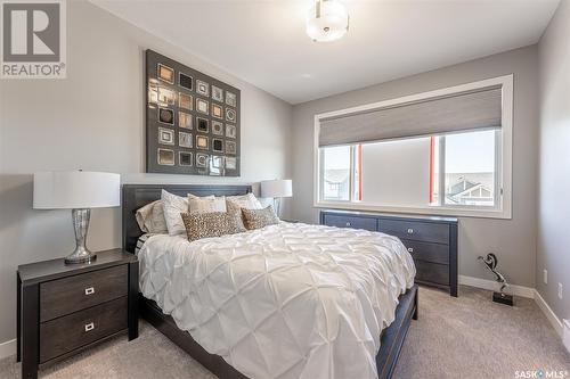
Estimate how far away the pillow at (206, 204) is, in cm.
249.8
